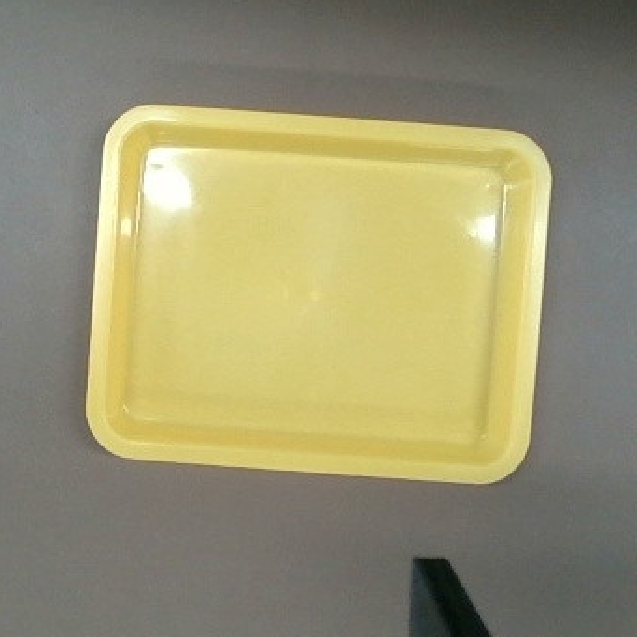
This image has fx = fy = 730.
Q: Could a parallel gripper set to 20 cm close around the tray located at column 320, row 283?
A: no
Q: Estimate how far from the lens the tray located at column 320, row 283 is. (in cm)
A: around 56.3 cm
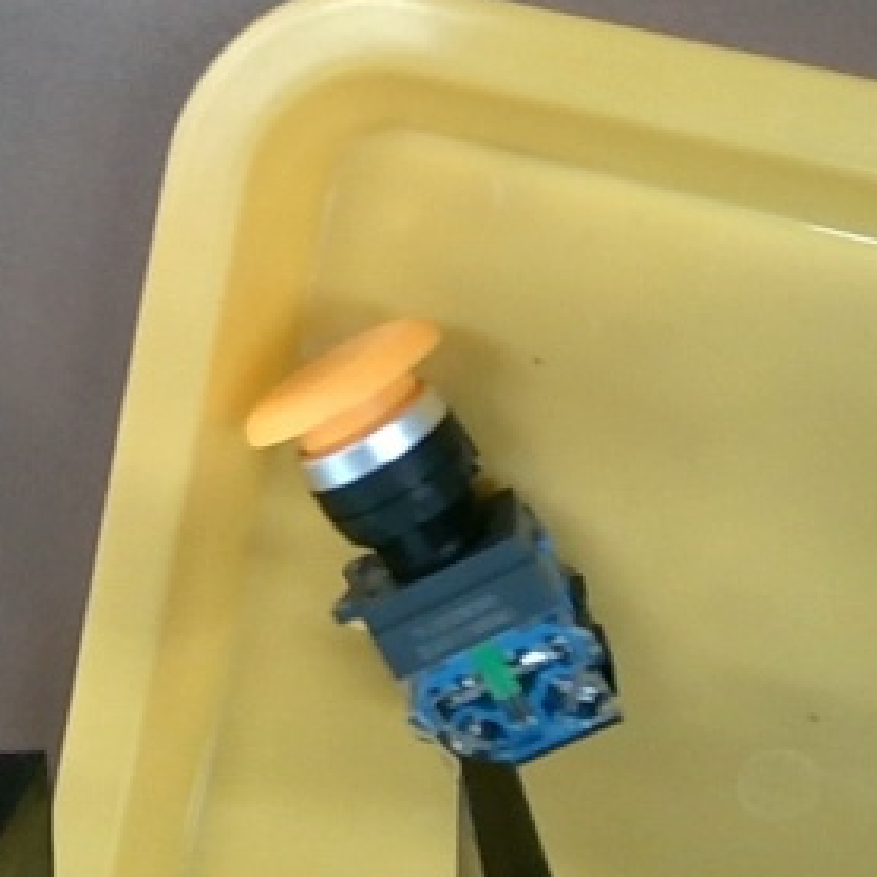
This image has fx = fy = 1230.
Q: Could a parallel gripper set to 3 cm close around the yellow button located at column 337, row 400?
A: yes
Q: Estimate how far from the lens the yellow button located at column 337, row 400 is. (in cm)
A: around 20.0 cm
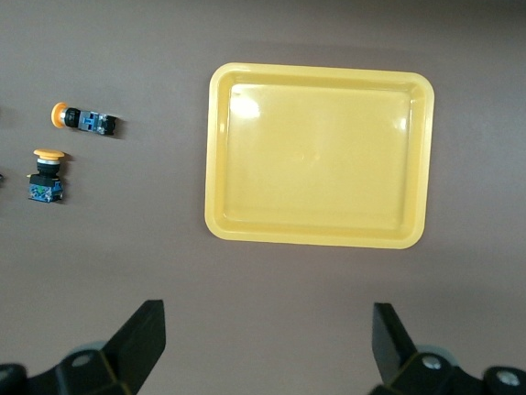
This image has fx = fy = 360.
Q: Estimate how far from the lens the tray located at column 318, row 151 is. (in cm)
A: around 55.5 cm
